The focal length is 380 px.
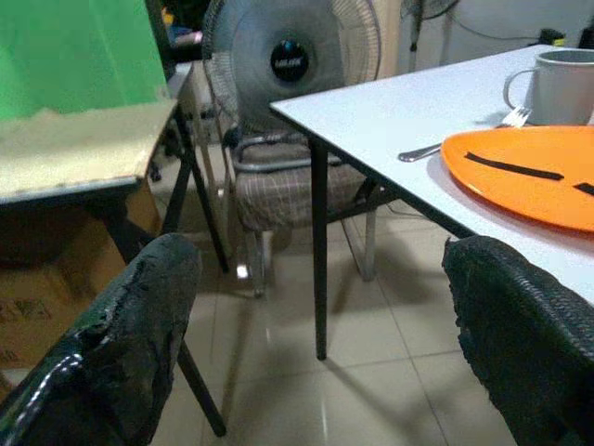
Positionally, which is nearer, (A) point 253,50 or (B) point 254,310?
(A) point 253,50

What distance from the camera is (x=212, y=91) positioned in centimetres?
102.1

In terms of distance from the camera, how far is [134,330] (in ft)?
0.22

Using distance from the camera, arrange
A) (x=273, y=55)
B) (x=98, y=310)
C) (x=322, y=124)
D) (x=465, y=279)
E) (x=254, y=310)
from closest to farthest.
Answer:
(x=98, y=310)
(x=465, y=279)
(x=322, y=124)
(x=273, y=55)
(x=254, y=310)

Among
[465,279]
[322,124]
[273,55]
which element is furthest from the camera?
[273,55]

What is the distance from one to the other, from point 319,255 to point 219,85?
53.7cm

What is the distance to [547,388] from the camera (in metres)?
0.06

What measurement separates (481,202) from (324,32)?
0.72 meters

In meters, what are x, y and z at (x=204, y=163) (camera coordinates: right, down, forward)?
(-0.283, -0.175, 1.185)

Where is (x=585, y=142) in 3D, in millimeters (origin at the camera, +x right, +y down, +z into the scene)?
(323, -86, 417)

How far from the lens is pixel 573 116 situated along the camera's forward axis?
1.501 feet

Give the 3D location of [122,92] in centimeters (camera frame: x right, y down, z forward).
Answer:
(-33.2, -24.6, 72.8)

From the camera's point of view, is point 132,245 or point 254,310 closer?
point 132,245

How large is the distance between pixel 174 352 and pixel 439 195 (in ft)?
1.10

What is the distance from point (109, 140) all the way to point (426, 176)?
18.78 inches

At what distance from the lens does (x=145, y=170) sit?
1.639 ft

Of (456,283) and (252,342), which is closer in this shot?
(456,283)

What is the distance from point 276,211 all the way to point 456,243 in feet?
3.03

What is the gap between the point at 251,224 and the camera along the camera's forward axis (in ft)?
3.37

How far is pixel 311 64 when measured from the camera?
93.3 centimetres

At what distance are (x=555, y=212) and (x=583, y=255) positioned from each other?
0.05 m

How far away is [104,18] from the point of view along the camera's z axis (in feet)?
2.14

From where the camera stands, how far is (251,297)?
4.056ft
